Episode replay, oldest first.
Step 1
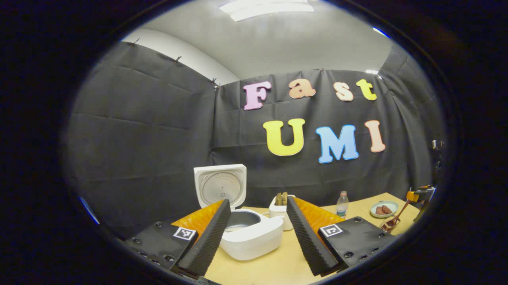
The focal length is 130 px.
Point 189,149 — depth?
That's 1003 millimeters.

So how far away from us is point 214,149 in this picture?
Close to 1224 millimeters.

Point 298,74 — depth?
The camera is 1068 millimeters from point 298,74.

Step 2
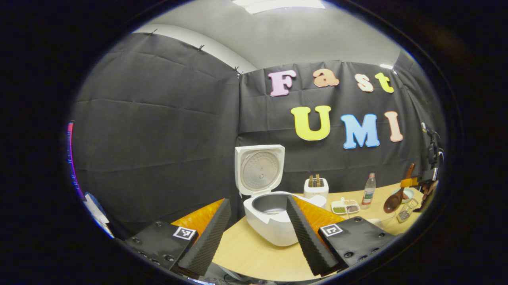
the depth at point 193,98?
863 millimeters from the camera.

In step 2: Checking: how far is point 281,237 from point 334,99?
That's roughly 1157 millimeters.

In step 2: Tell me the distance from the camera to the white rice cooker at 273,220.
316 millimeters from the camera.

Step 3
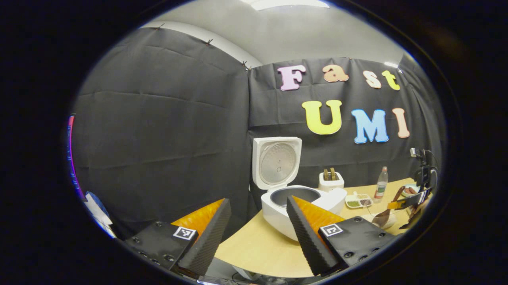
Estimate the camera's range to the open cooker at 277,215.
That's 396 millimeters.

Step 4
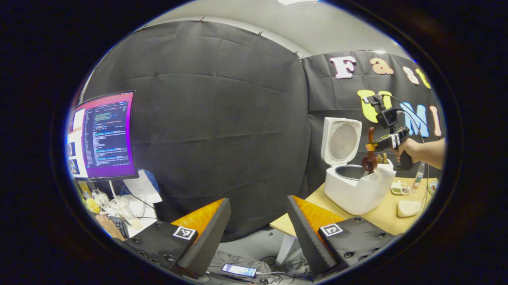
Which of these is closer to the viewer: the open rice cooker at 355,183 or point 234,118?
That would be the open rice cooker at 355,183.

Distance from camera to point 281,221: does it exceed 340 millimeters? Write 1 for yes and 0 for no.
1

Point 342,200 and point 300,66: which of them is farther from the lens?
Point 300,66 is the farther one.

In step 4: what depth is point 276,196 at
About 1114 millimeters.

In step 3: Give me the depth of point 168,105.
Estimated at 606 millimeters.

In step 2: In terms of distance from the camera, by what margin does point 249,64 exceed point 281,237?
That's about 2510 millimeters.

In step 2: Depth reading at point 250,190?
Its depth is about 576 millimeters.

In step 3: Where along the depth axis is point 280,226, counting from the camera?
Roughly 391 millimeters.

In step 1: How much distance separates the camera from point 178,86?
The camera is 916 millimeters from point 178,86.

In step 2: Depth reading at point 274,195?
592 millimeters from the camera.

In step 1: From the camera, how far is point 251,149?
That's 1089 millimeters.

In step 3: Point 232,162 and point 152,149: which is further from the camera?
I'd go with point 232,162.

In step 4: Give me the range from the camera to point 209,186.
Maybe 740 millimeters.

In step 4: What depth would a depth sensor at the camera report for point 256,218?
Close to 1040 millimeters.

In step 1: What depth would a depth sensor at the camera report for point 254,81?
Around 1251 millimeters.

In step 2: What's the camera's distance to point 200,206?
843 millimeters from the camera.

